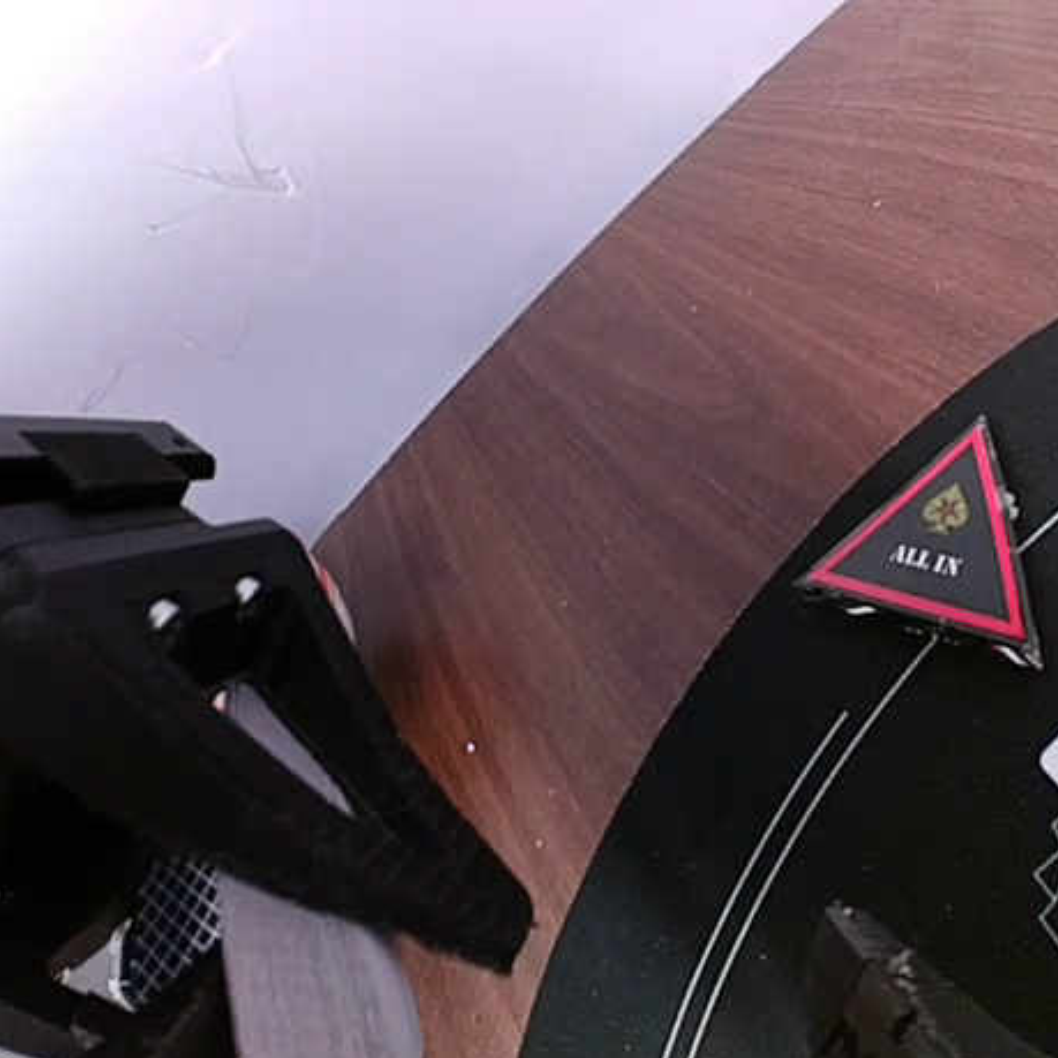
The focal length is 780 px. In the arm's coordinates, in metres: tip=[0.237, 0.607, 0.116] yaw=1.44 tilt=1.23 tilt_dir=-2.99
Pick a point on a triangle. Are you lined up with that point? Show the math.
Triangle: pixel (932, 558)
Where the gripper would land if it went straight down: (817, 1003)
Offset right in the picture ≈ 0.054 m
Offset up in the picture ≈ 0.092 m
Picture right, in the arm's axes = (cos(yaw), sin(yaw)) = (cos(1.44), sin(1.44)) = (0.130, 0.991)
Picture up, in the arm's axes = (-sin(yaw), cos(yaw)) = (-0.991, 0.130)
Move = offset right * picture right + offset up * picture up = 0.054 * (0.130, 0.991) + 0.092 * (-0.991, 0.130) = (-0.084, 0.065) m
New position = tip + move = (0.237, 0.607) + (-0.084, 0.065) = (0.153, 0.672) m
Length of the move = sqrt((-0.084)^2 + 0.065^2) = 0.106 m
Lined up (within 0.02 m)? 0.106 >= 0.02, so no
